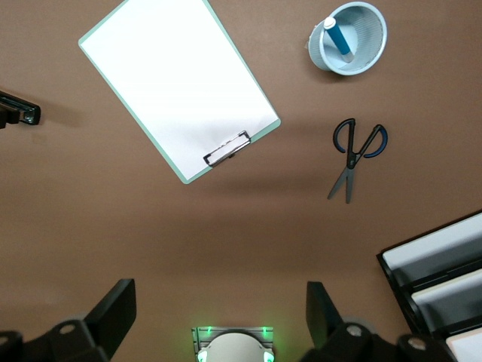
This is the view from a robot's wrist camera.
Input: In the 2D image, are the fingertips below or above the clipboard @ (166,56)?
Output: below
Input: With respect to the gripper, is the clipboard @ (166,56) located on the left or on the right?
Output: left
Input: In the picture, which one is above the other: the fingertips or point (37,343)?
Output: the fingertips
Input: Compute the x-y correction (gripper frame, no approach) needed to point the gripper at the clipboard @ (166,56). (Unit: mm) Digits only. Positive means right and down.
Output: [-116, -235]
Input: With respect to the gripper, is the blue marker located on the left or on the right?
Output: right
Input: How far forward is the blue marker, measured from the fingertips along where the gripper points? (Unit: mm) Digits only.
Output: 234
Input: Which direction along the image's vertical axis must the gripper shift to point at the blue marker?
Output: up
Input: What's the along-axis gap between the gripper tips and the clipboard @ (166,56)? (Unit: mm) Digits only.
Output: 363
